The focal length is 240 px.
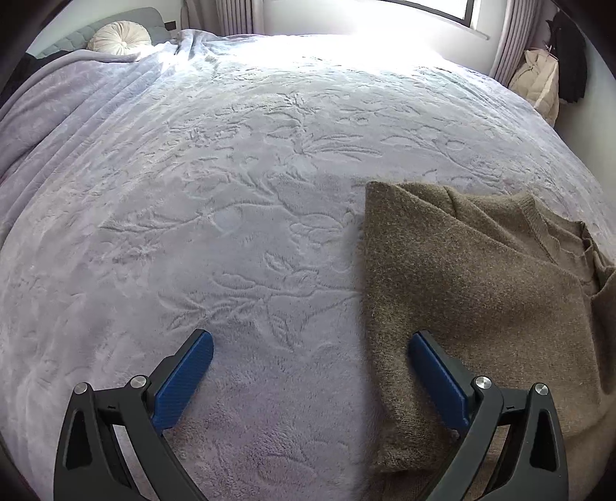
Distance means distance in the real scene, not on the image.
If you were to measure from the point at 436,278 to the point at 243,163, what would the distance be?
16.8 centimetres

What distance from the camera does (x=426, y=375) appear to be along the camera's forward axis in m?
0.088

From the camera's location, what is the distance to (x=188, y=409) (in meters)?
0.090

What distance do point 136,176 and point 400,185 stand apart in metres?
0.251

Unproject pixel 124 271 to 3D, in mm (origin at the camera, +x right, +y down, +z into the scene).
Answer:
(-131, 6, 130)

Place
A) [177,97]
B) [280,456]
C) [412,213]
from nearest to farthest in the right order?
[280,456] → [412,213] → [177,97]

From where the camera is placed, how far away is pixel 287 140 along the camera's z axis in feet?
0.652

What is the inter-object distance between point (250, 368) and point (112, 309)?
0.343 ft

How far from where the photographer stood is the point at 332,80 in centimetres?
30.0

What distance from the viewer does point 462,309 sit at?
0.347 ft

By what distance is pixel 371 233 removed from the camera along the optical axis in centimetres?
13.5

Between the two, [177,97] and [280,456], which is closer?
[280,456]

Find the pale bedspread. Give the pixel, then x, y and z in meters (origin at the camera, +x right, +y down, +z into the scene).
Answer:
(192,193), at (-0.093, -0.055, 0.166)

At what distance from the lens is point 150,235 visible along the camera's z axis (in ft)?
0.477

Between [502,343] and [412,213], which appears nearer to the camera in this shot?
[502,343]

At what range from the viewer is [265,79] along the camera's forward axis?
0.310m

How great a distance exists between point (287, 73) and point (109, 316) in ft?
1.469

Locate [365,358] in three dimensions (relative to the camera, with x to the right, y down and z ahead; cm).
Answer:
(2.7, 4.6, 10.7)
